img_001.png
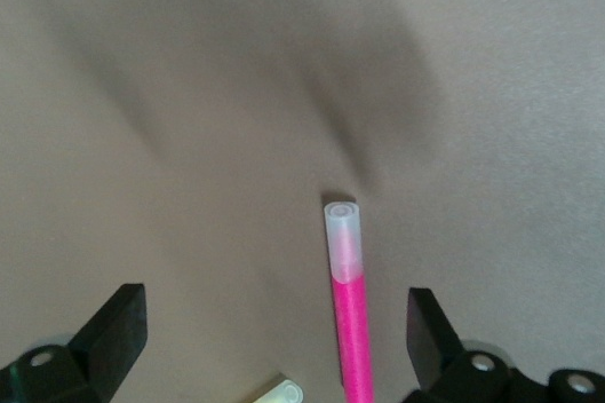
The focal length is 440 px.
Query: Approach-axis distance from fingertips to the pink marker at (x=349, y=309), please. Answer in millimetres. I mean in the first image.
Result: Roughly 50 mm.
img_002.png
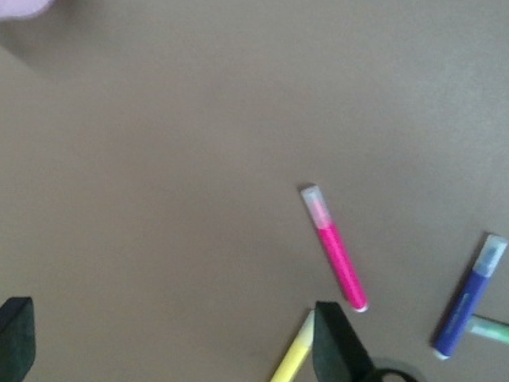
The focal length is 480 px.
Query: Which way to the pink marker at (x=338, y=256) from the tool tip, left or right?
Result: I'm going with right.
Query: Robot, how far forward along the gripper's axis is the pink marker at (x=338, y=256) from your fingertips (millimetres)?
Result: About 256 mm.
